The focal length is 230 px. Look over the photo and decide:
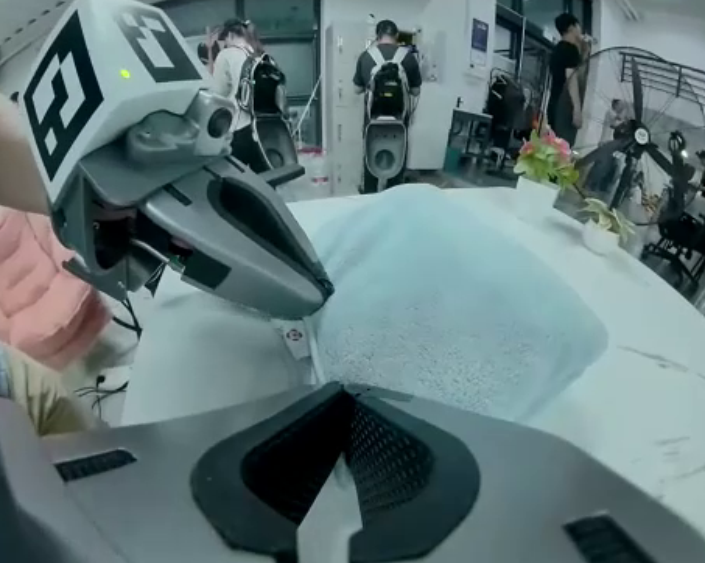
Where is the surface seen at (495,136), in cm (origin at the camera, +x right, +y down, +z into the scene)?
(224.9, -223.4, 297.3)

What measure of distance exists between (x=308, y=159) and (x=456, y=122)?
203.9 cm

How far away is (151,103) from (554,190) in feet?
1.503

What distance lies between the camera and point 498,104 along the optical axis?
8.331ft

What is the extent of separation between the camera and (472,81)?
7.819 ft

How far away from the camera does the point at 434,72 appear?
2061 millimetres

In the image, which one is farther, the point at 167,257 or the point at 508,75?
the point at 508,75

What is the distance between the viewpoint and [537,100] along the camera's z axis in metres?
2.854

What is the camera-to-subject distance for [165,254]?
0.093 meters

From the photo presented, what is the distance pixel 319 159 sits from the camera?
2.305 m

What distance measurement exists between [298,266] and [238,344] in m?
0.076

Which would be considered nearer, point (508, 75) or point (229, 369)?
point (229, 369)

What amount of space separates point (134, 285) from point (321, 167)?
2565 mm

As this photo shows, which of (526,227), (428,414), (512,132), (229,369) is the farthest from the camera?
(512,132)

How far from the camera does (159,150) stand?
0.254 ft

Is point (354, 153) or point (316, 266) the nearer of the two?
point (316, 266)

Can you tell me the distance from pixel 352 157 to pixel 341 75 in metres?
0.862

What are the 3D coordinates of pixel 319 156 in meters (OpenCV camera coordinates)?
(-0.345, -1.341, 2.304)

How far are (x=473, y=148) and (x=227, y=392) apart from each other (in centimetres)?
397.9

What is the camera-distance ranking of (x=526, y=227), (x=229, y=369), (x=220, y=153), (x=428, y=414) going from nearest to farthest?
(x=428, y=414)
(x=220, y=153)
(x=229, y=369)
(x=526, y=227)

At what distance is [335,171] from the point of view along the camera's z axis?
2421mm

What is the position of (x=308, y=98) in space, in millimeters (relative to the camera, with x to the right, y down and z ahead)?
(-505, -2170, 2317)

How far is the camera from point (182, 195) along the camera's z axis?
9.2 cm
